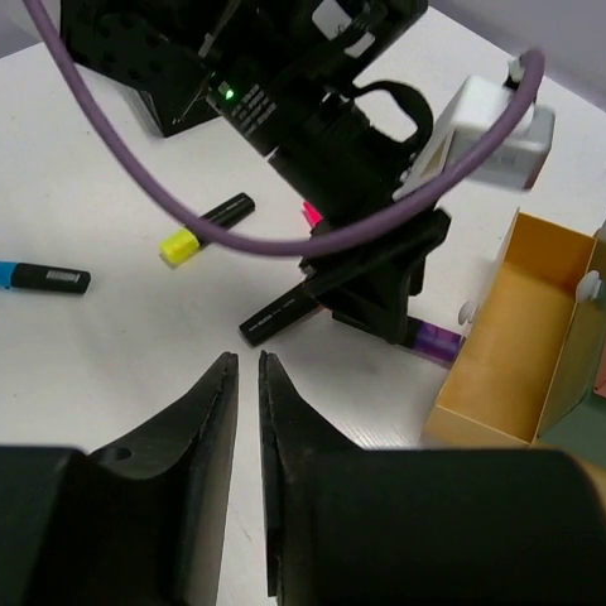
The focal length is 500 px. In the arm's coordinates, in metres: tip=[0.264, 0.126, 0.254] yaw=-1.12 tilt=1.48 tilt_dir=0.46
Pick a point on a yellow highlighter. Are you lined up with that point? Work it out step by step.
Yellow highlighter: pixel (183, 245)
Spot straight below the gripper: (288, 522)
Offset right in the picture ≈ -0.095 m
Offset up in the picture ≈ 0.247 m
Picture right, in the arm's axes = (cos(yaw), sin(yaw)) = (cos(-1.12), sin(-1.12)) = (0.436, -0.900)
Picture up, in the arm's axes = (-sin(yaw), cos(yaw)) = (0.900, 0.436)
Move = offset right × picture right + offset up × picture up = -0.095 × (0.436, -0.900) + 0.247 × (0.900, 0.436) = (0.181, 0.193) m
Goal = tip + move = (0.264, 0.126) + (0.181, 0.193) = (0.445, 0.319) m
Distance to move = √(0.181² + 0.193²) = 0.265 m
Lined up (within 0.02 m)? 0.265 ≥ 0.02, so no
